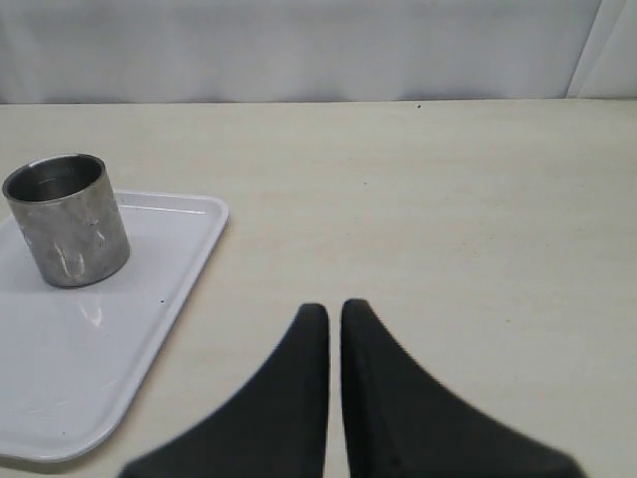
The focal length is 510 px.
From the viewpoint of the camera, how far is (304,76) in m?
0.688

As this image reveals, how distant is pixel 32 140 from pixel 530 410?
60.8 centimetres

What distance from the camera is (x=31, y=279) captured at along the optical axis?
16.14 inches

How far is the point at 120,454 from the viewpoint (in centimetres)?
29.6

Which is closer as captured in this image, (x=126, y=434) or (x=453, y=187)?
(x=126, y=434)

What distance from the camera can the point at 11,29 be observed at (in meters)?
0.669

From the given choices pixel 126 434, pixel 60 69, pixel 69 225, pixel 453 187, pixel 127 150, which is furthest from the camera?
pixel 60 69

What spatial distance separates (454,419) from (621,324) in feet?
1.185

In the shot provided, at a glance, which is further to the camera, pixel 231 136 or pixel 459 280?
pixel 231 136

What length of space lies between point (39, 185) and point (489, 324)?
0.358 metres

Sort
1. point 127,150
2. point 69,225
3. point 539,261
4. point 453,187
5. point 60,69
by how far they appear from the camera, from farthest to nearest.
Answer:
point 60,69 > point 127,150 > point 453,187 > point 539,261 > point 69,225

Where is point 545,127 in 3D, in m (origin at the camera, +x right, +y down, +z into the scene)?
(0.281, -0.138, 0.630)

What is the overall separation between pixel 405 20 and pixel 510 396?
48.5 centimetres

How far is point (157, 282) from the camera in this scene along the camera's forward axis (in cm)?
40.8

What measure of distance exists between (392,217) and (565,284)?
0.155m

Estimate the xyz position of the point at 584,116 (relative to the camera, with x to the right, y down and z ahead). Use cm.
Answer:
(34.1, -15.7, 65.4)

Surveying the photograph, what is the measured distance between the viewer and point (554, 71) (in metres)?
0.674

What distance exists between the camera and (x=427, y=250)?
440 mm

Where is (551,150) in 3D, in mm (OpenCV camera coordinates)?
(266, -102, 583)

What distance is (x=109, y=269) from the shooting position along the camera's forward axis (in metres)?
0.410

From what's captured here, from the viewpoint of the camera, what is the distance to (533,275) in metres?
0.414

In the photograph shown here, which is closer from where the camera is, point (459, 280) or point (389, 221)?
point (459, 280)

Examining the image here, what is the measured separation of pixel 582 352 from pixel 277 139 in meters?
0.397
